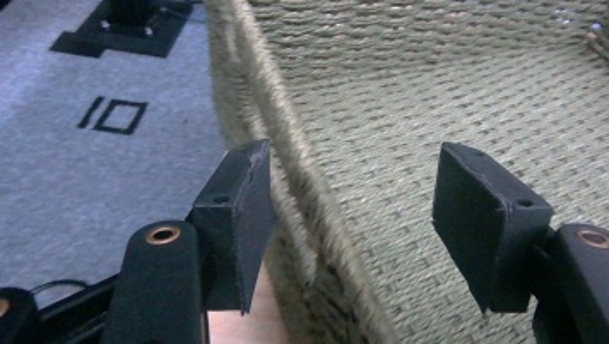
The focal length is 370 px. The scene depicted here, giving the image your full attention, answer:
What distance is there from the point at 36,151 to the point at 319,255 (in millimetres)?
1066

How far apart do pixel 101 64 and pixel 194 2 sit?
0.425 meters

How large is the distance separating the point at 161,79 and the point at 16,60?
1.379 ft

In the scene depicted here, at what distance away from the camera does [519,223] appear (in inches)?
2.85

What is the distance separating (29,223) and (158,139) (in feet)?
1.084

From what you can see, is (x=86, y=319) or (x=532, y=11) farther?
(x=532, y=11)

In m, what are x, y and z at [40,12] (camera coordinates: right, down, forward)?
(-0.877, -0.530, 1.246)

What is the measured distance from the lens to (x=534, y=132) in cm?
28.5

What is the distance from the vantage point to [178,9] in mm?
1323

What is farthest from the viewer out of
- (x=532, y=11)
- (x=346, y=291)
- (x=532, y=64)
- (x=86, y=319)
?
(x=532, y=64)

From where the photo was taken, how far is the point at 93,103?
1040 millimetres

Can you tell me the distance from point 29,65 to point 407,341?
4.297 feet

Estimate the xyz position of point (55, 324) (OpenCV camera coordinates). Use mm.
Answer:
(-41, 25, 63)

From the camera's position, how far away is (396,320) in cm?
19.1

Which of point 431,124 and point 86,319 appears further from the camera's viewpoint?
point 431,124

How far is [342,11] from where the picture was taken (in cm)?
24.5

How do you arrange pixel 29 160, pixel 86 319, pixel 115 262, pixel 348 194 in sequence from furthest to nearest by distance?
1. pixel 29 160
2. pixel 115 262
3. pixel 348 194
4. pixel 86 319

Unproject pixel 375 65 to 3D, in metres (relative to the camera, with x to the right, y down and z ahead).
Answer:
(0.058, -0.086, 0.297)

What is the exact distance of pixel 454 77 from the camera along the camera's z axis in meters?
0.313

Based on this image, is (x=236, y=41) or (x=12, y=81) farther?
(x=12, y=81)

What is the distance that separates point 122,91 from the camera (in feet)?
3.530

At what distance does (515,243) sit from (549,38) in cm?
37.5

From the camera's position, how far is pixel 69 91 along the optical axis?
1.056 metres
